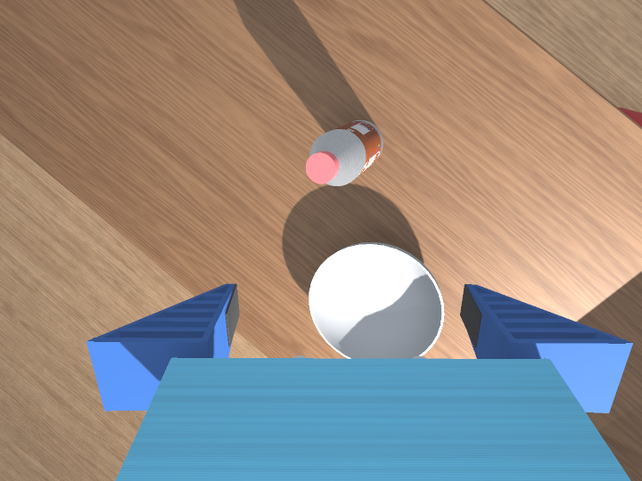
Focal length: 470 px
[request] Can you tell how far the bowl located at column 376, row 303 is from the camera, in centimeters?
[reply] About 67.2 cm.
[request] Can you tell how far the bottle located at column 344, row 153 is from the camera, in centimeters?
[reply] About 46.9 cm.
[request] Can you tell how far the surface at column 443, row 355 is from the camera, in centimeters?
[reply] About 67.2 cm.
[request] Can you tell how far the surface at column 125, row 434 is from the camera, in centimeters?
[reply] About 236.6 cm.
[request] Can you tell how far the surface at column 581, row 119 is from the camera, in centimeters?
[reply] About 52.6 cm.
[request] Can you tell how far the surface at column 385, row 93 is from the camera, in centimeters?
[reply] About 57.9 cm.
